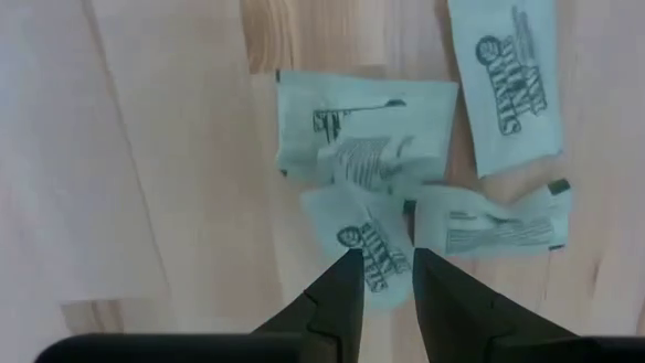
**Say the move that gets the fingers lined up with the green packet @ column 504, row 29. (in centimeters)**
right: 3.7; up: 6.7

**The green-and-white packet @ column 357, row 220, left or right of the fingertips, and how much in centimeters?**
left: 0.9

**How far is it, along the gripper's heading, from the fingertips to the green-and-white packet @ column 357, row 220 in centimeters?**
2.0

**I want to know how far the green packet @ column 504, row 29 is from the camera. (in centimeters)**
11.4

